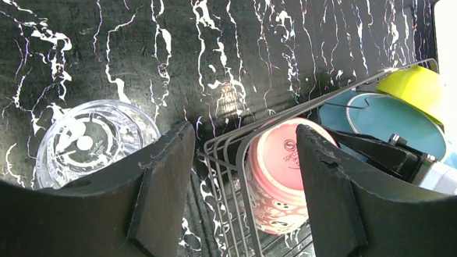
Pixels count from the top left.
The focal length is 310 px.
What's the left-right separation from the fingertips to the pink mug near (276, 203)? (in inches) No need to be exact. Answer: 1 inch to the right.
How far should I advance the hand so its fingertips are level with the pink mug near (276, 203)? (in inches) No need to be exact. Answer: Approx. 1 inch.
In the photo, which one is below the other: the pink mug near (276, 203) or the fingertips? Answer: The pink mug near (276, 203) appears below the fingertips in the photo.
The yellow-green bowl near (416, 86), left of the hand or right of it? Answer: Right.
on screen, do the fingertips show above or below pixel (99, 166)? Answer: The fingertips appear above pixel (99, 166) in the picture.
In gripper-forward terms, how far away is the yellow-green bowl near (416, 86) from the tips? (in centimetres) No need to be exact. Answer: Approx. 22 centimetres.
